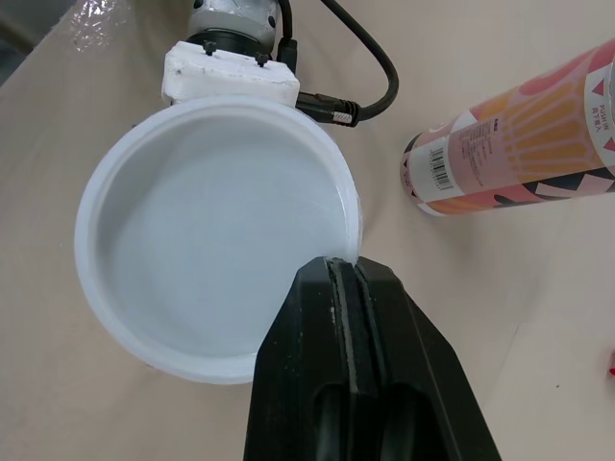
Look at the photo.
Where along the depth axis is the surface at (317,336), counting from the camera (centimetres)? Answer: Around 6.2 cm.
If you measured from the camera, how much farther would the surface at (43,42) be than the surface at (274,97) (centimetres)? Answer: Around 9.8 cm.
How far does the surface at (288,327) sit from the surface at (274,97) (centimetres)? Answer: Around 7.4 cm.
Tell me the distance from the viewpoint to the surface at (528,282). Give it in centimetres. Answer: Around 32.8 cm.
